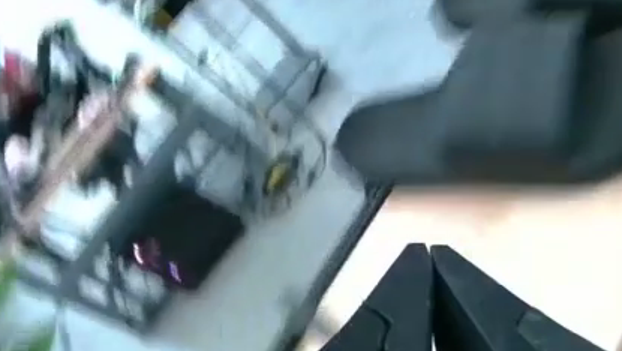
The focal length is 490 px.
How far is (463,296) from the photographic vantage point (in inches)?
2.98

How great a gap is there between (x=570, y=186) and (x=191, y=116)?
7.061ft

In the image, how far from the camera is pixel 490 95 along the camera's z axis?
26.7 cm

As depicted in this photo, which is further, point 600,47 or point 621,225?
point 600,47

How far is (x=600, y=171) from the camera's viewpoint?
227 mm

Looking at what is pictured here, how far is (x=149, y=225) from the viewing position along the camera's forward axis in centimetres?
225.1

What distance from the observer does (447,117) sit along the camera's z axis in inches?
11.89

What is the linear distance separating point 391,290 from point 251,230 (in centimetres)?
235.2

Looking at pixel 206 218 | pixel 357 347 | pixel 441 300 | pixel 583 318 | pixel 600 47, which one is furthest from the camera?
pixel 206 218

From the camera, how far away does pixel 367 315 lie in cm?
7.1

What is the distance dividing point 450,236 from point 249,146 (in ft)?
7.549

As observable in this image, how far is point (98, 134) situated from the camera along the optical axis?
1.920 meters

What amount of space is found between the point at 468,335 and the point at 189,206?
2.269 m

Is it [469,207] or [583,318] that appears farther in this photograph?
[469,207]

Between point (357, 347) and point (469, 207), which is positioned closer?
point (357, 347)

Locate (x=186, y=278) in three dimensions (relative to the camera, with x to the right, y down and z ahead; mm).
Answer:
(-569, 479, 2365)

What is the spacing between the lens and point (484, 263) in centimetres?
27.2

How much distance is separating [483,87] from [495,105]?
0.80 inches

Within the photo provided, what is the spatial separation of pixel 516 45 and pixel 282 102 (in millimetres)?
2376

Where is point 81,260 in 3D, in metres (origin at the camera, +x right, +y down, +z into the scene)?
(-0.950, 0.356, 2.185)

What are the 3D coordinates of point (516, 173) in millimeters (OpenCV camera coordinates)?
(120, -1, 270)

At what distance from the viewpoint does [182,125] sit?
2260 mm

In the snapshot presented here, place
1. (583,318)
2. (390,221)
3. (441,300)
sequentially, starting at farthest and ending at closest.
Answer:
(390,221) → (583,318) → (441,300)
